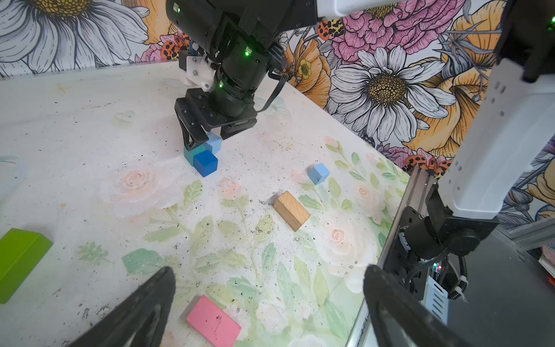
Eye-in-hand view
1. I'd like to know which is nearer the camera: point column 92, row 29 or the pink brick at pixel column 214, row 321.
Comparing how far point column 92, row 29 and the pink brick at pixel column 214, row 321 are from the camera, the nearer is the pink brick at pixel column 214, row 321.
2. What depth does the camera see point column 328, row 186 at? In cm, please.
Measured from the camera, point column 328, row 186 is 44.7 centimetres away.
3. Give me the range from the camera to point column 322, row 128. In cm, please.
In camera coordinates, point column 322, row 128 has a depth of 59.1 centimetres.
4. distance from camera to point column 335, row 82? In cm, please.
The depth of point column 335, row 82 is 68.4 centimetres.
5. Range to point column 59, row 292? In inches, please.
Point column 59, row 292 is at a depth of 8.6 inches.
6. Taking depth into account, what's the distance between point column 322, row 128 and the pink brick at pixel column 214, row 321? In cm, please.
The actual distance between point column 322, row 128 and the pink brick at pixel column 214, row 321 is close to 50.9 centimetres.
